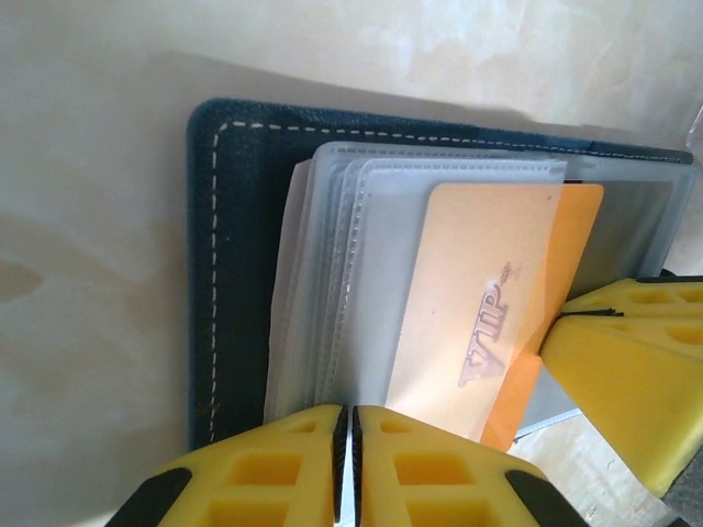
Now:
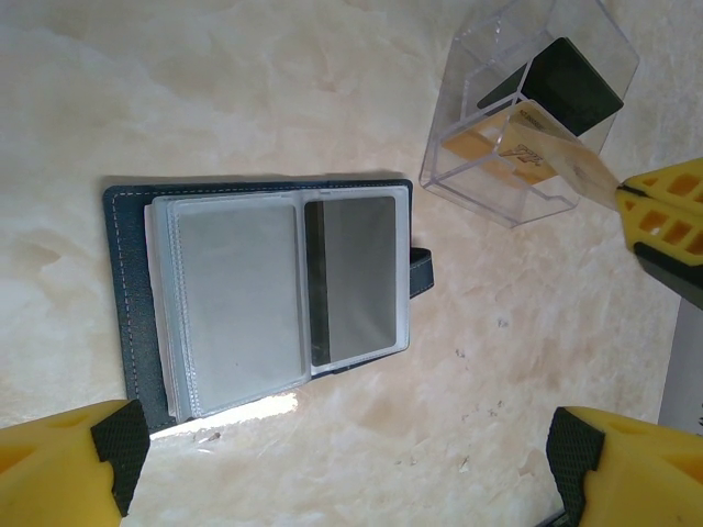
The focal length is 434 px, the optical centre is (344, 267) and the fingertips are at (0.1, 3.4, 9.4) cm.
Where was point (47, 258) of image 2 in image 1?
[14, 284]
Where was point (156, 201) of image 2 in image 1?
[323, 154]
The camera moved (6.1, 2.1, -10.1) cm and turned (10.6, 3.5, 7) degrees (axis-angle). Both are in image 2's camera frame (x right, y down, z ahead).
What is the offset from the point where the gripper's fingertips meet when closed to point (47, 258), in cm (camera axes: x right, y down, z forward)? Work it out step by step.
Same point in image 1: (14, 284)
Lens distortion: small
Corrected for the turn = (14, 284) rotated by (-10.6, -3.5, -7) degrees = (-32, 415)
Parallax in y = 415 - 258 = 157 px
Pixels from centre = 415 - 267 = 148 px
Depth = (focal length * move down - pixels from centre * move ahead) / parallax = (434 * 2.1 - 148 * (-10.1)) / 157 = (911.4 - (-1494.8)) / 157 = 2406.2 / 157 = 15.3 cm
Right of the camera = (x - centre x) * depth / focal length = (47 - 344) * 15.3 / 434 = -10.5 cm
Down from the camera = (y - centre y) * depth / focal length = (258 - 267) * 15.3 / 434 = -0.3 cm
From the fingertips = (right, down, depth) - fingertips = (-10.5, -0.3, 15.3) - (0.1, 3.4, 9.4) = (-10.6, -3.7, 5.9) cm
Between the fingers? no
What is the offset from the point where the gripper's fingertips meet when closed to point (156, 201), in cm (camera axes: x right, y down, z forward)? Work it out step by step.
Same point in image 1: (323, 154)
Lens distortion: small
Corrected for the turn = (323, 154) rotated by (-10.6, -3.5, -7) degrees = (289, 241)
Parallax in x = 289 - 156 = 133 px
Pixels from centre = 289 - 344 = -55 px
Depth = (focal length * move right - pixels from centre * move ahead) / parallax = (434 * 6.1 - (-55) * (-10.1)) / 133 = (2647.4 - 555.5) / 133 = 2091.9 / 133 = 15.7 cm
Right of the camera = (x - centre x) * depth / focal length = (156 - 344) * 15.7 / 434 = -6.8 cm
Down from the camera = (y - centre y) * depth / focal length = (201 - 267) * 15.7 / 434 = -2.4 cm
From the fingertips = (right, down, depth) - fingertips = (-6.8, -2.4, 15.7) - (0.1, 3.4, 9.4) = (-6.9, -5.8, 6.3) cm
Between the fingers? no
